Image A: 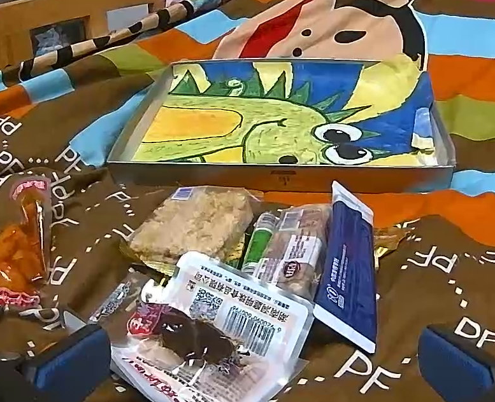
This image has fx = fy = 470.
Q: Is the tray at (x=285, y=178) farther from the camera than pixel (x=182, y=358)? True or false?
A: True.
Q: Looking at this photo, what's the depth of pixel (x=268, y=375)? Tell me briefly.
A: Close to 0.242 metres.
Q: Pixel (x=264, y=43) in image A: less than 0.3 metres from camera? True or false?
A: False.
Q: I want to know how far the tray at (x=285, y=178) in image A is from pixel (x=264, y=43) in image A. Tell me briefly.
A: Looks like 0.319 metres.
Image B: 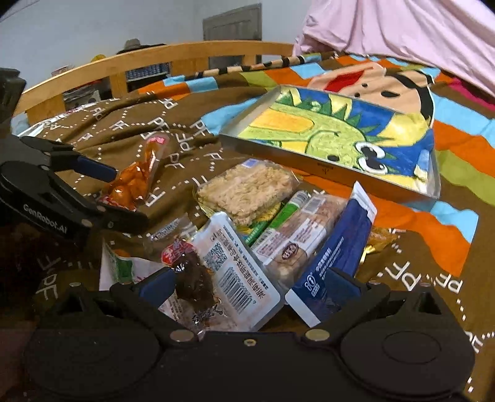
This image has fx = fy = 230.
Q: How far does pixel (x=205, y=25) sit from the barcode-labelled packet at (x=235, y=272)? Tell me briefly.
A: Looks like 2.478 metres.
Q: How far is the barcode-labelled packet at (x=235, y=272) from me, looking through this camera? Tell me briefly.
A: Maybe 0.161 metres.
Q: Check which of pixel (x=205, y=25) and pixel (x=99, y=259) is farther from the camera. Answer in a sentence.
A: Pixel (x=205, y=25) is farther.
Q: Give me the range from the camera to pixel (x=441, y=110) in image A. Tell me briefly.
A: Looks like 0.551 metres.
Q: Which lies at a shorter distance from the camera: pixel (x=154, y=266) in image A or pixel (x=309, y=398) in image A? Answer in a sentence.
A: Pixel (x=309, y=398) in image A is nearer.
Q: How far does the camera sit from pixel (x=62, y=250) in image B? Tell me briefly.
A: Around 0.176 metres.
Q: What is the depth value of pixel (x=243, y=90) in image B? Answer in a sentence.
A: That's 0.452 metres.
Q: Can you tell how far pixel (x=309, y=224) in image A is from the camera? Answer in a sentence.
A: It's roughly 0.344 metres from the lens.
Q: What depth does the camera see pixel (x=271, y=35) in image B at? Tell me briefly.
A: Close to 1.195 metres.
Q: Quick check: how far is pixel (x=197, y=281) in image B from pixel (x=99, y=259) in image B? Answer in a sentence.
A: I get 0.106 metres.
